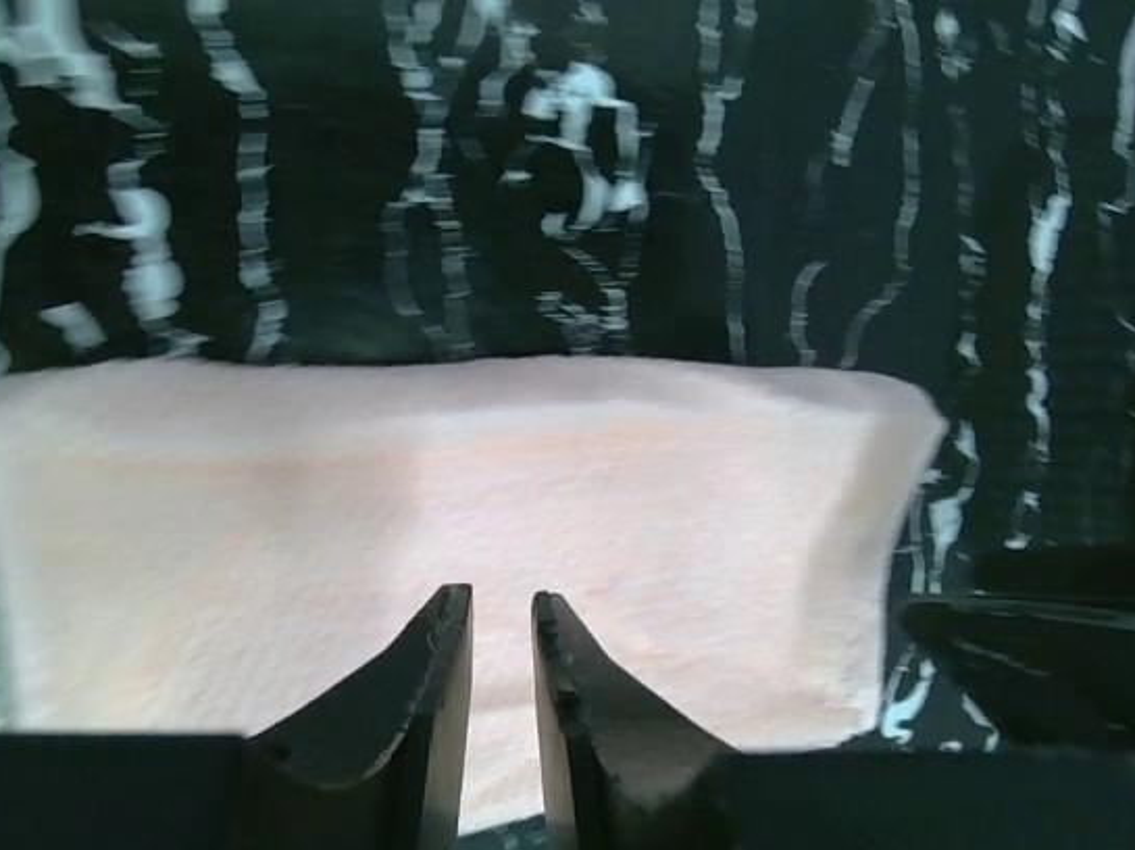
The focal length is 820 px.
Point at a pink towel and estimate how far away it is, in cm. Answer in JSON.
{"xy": [213, 532], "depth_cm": 20.0}
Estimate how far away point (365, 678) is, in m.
0.097
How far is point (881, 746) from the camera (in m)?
0.306
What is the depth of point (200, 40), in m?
0.182
